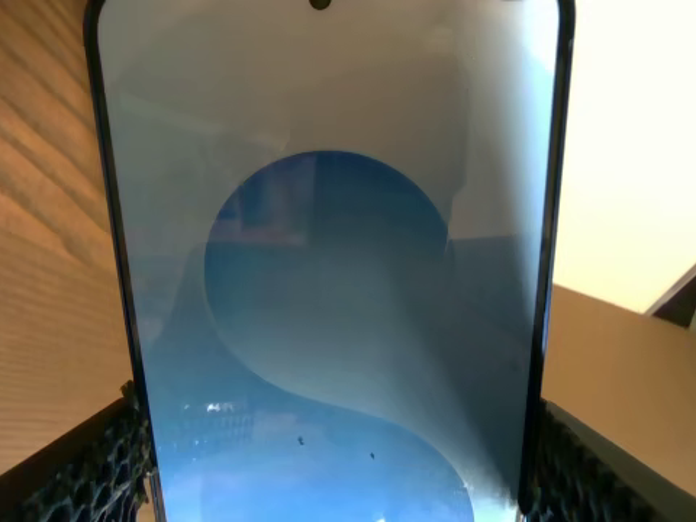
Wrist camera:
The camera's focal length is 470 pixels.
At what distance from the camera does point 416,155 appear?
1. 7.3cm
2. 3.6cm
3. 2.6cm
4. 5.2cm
1. 7.3cm
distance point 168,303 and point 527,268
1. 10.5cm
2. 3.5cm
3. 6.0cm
3. 6.0cm
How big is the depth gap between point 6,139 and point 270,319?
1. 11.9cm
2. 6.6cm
1. 11.9cm
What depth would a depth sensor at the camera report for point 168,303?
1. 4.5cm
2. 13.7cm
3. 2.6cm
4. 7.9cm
4. 7.9cm
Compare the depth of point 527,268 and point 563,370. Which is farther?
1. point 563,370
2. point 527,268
1. point 563,370
